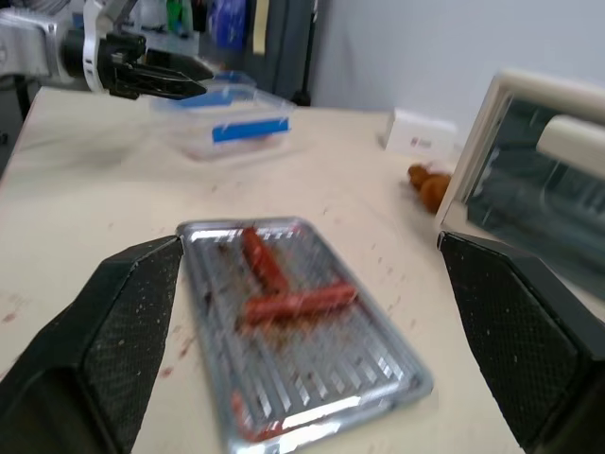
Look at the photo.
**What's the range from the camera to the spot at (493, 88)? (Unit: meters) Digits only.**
0.356

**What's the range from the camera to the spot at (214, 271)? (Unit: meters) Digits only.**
0.326

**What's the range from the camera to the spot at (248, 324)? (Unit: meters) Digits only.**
0.279

